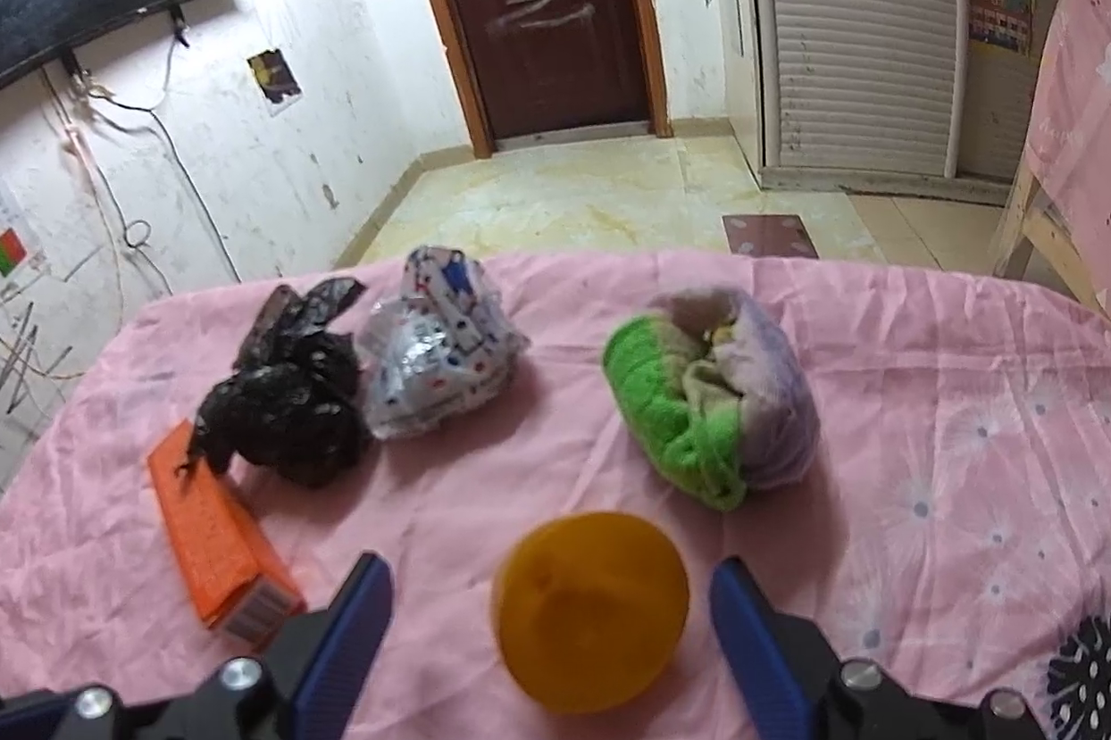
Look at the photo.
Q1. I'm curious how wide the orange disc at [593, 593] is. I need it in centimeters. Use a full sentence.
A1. The orange disc at [593, 593] measures 3.9 cm across.

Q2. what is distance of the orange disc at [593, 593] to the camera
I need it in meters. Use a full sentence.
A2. From the lens, the orange disc at [593, 593] is about 0.101 m away.

